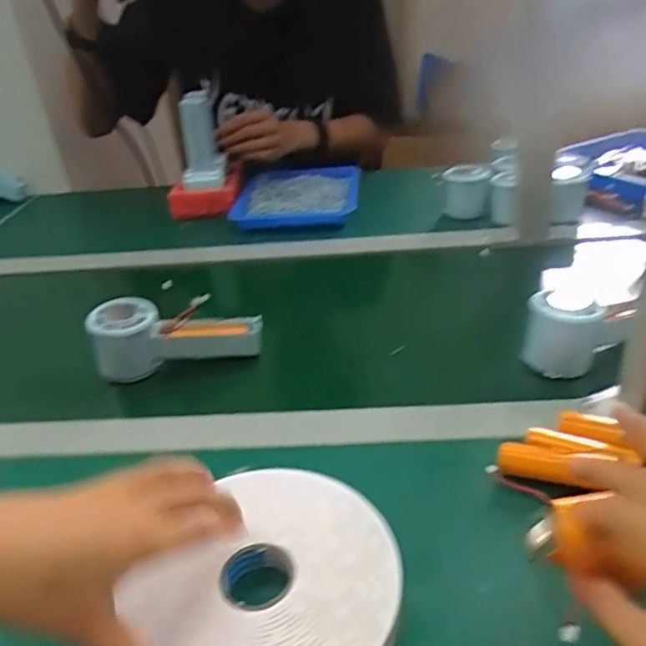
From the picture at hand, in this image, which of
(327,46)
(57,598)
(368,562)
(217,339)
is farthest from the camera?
(327,46)

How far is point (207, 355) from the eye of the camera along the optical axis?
0.562 m

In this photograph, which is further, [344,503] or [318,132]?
[318,132]

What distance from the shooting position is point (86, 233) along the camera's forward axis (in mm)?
929

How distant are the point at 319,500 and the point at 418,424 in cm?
13.6

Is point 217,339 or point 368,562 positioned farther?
point 217,339

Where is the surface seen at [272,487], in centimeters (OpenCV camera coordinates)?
(-3.3, 10.8, 39.7)

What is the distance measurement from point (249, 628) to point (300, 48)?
3.299ft

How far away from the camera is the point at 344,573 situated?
1.111ft

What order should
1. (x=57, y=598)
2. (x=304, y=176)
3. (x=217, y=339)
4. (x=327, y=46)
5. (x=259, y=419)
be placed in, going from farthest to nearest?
1. (x=327, y=46)
2. (x=304, y=176)
3. (x=217, y=339)
4. (x=259, y=419)
5. (x=57, y=598)

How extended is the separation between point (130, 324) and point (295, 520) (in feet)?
0.829

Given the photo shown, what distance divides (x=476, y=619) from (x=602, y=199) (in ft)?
2.009

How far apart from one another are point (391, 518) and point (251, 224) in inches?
20.47

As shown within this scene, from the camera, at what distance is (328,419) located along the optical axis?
491mm

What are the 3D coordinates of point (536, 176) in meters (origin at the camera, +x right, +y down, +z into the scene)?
(0.255, -0.175, 0.719)

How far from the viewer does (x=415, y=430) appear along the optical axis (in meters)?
0.487

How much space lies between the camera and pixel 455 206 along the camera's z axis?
81.6cm

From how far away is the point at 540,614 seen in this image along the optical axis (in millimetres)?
330

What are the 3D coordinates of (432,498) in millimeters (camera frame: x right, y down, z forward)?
(75, 119, 410)

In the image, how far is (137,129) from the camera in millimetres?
1083

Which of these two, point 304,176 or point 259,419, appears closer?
point 259,419

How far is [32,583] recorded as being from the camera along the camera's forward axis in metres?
0.257

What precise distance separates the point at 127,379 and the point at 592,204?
60.7 cm
